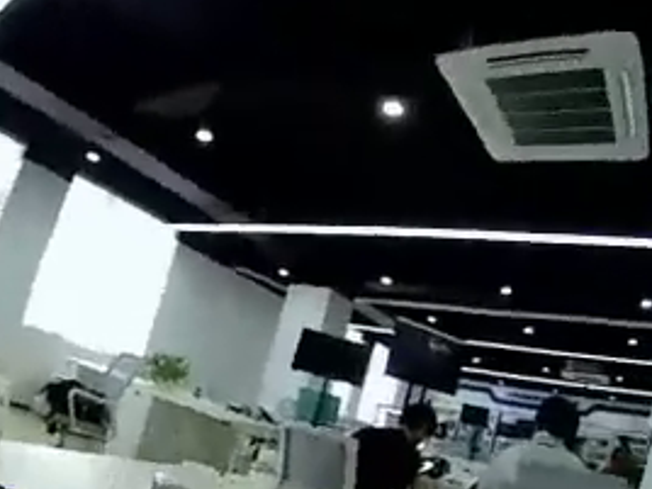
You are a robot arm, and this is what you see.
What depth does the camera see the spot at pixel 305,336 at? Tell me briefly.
Maybe 4.04 meters.
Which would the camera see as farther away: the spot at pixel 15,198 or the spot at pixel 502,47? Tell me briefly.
The spot at pixel 15,198, it's more distant.
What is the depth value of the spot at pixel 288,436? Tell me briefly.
Looks like 2.34 meters.
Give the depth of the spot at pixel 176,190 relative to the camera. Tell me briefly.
The spot at pixel 176,190 sits about 4.78 meters away.
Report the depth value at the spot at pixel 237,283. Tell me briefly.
The depth is 6.03 meters.
